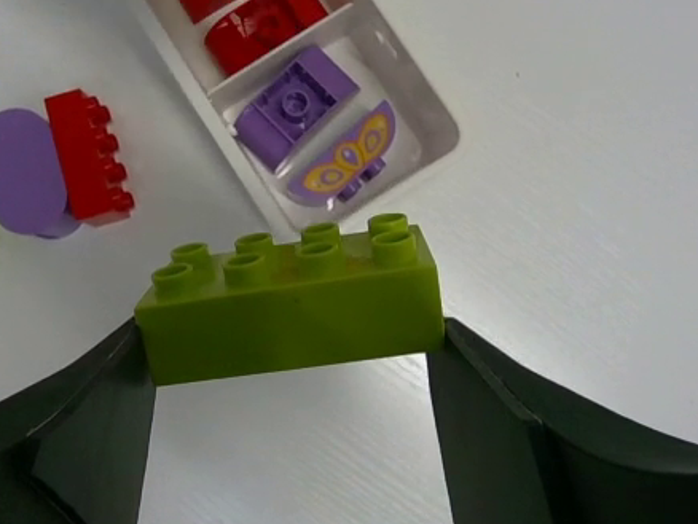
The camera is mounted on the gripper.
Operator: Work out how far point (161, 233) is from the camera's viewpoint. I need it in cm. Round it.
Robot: 32cm.
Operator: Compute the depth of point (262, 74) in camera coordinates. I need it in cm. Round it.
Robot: 30cm.
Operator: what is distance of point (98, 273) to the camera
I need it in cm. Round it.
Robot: 32cm.
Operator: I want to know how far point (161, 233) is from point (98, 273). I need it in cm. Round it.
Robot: 4cm.
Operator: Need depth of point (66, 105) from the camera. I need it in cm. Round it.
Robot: 29cm.
